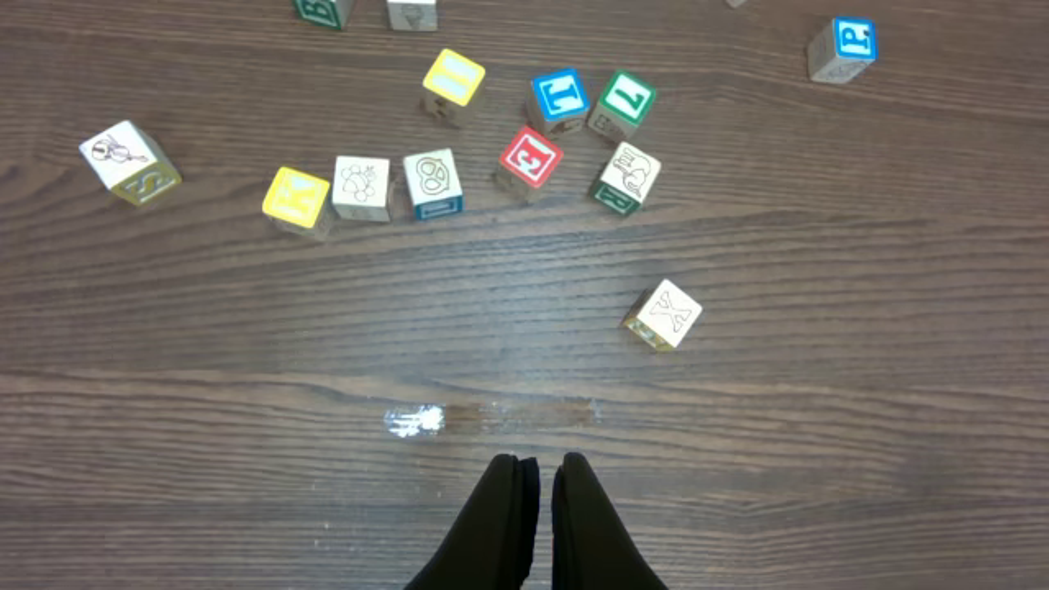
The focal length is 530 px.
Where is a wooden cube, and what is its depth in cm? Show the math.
Location: (664, 313)
Edge pixels: (639, 298), (685, 332)
Apparent size = √((685 - 639)² + (332 - 298)²) = 57 px
Actual size ≈ 3.4 cm
Depth = focal length · actual size / apparent size = 530 · 3.4 / 57 = 31.6 cm
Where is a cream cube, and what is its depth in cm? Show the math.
Location: (363, 186)
Edge pixels: (359, 220), (364, 158)
Apparent size = √((364 - 359)² + (220 - 158)²) = 62 px
Actual size ≈ 3.7 cm
Depth = focal length · actual size / apparent size = 530 · 3.7 / 62 = 31.6 cm
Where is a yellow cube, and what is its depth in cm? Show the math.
Location: (297, 207)
Edge pixels: (291, 231), (310, 175)
Apparent size = √((310 - 291)² + (231 - 175)²) = 59 px
Actual size ≈ 3.4 cm
Depth = focal length · actual size / apparent size = 530 · 3.4 / 59 = 30.5 cm
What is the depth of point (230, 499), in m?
0.30
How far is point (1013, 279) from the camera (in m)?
0.38
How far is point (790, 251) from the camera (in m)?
0.37
